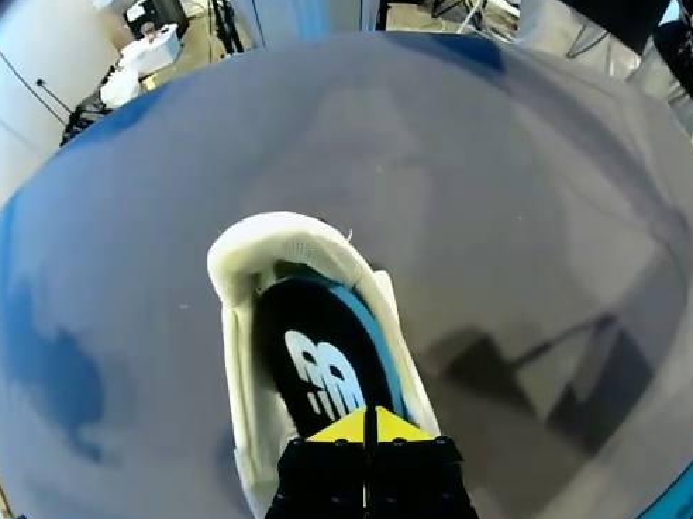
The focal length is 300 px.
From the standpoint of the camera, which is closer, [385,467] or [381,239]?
[385,467]

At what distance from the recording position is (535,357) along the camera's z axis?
0.177m

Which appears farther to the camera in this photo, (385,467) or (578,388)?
(578,388)

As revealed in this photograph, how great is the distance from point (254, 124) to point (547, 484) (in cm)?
40.3

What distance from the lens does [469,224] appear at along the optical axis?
210mm

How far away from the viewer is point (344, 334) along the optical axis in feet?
0.328

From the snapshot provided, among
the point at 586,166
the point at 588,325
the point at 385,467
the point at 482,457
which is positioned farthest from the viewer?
the point at 586,166

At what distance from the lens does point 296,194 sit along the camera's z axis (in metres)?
0.223

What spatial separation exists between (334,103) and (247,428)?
26.2 cm

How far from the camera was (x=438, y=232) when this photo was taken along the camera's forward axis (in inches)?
8.21

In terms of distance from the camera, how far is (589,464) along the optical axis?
14.3 centimetres

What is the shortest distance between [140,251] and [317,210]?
16.4cm

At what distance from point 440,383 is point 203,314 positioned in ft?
0.573

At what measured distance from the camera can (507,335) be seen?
184 millimetres

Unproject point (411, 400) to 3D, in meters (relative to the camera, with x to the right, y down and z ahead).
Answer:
(0.023, 0.051, 0.098)

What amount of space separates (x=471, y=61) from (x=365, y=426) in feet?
1.223

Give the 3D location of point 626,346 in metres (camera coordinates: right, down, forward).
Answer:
(0.252, 0.070, 0.171)

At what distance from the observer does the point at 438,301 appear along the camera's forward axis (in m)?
0.194

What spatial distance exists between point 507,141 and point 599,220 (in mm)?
118

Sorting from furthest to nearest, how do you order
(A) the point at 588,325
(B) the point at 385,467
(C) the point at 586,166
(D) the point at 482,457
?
(C) the point at 586,166 → (A) the point at 588,325 → (D) the point at 482,457 → (B) the point at 385,467

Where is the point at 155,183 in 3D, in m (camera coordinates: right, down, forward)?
(-0.184, -0.078, 0.239)

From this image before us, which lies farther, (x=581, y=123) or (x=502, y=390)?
(x=581, y=123)

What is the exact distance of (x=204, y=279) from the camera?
207 mm
